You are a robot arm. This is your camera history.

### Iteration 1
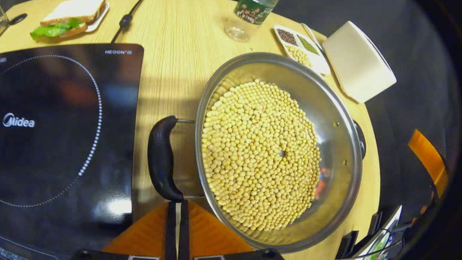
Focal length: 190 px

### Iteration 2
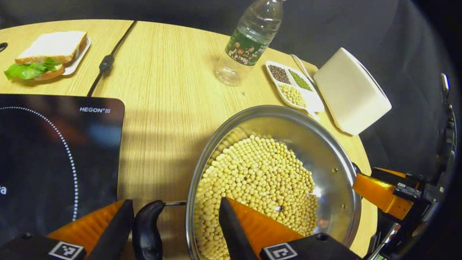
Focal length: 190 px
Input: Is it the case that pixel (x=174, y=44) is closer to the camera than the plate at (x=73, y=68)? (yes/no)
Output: no
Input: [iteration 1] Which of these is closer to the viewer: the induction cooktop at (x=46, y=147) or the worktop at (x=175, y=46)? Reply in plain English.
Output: Out of the induction cooktop at (x=46, y=147) and the worktop at (x=175, y=46), closest to the camera is the induction cooktop.
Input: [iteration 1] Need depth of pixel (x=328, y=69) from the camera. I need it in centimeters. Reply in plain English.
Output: Pixel (x=328, y=69) appears at a camera distance of 44.1 cm.
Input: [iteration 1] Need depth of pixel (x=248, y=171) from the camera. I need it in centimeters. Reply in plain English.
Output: The range from the camera to pixel (x=248, y=171) is 22.0 cm.
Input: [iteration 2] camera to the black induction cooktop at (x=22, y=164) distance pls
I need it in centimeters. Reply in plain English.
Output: The black induction cooktop at (x=22, y=164) has a depth from the camera of 8.3 cm.
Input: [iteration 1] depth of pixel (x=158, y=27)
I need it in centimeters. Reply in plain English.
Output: The distance from the camera to pixel (x=158, y=27) comes out to 28.1 cm.
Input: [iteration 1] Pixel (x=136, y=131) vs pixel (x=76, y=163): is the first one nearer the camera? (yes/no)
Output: no
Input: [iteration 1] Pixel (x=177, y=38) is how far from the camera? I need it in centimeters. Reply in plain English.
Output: The distance between the lens and pixel (x=177, y=38) is 28.4 cm.
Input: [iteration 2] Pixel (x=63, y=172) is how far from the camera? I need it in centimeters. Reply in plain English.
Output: Looking through the camera, pixel (x=63, y=172) is about 10.5 cm away.
